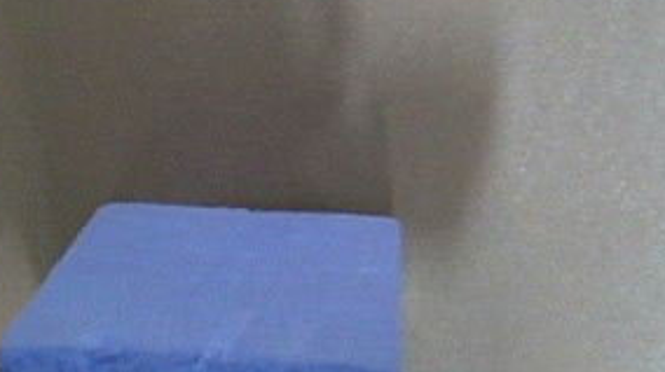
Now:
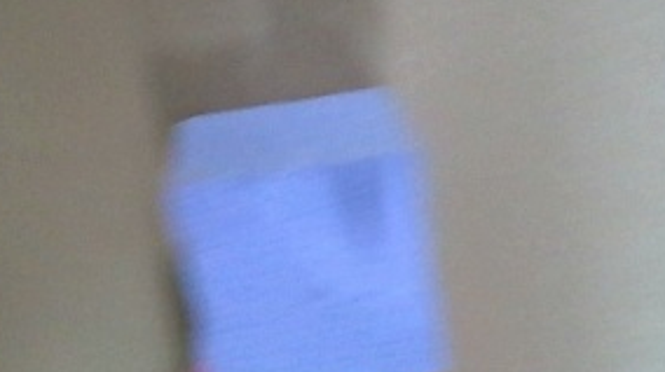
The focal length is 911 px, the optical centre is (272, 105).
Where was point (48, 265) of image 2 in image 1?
out of view
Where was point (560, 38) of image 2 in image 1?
out of view
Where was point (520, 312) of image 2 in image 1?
out of view
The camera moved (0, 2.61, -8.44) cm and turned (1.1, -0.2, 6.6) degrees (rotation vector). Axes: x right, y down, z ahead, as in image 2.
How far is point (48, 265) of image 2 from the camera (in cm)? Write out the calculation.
Same point in image 1: out of view, so can't triangulate
Depth ≈ 29.4 cm
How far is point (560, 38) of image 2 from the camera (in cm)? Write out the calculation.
Same point in image 1: out of view, so can't triangulate
Depth ≈ 25.2 cm
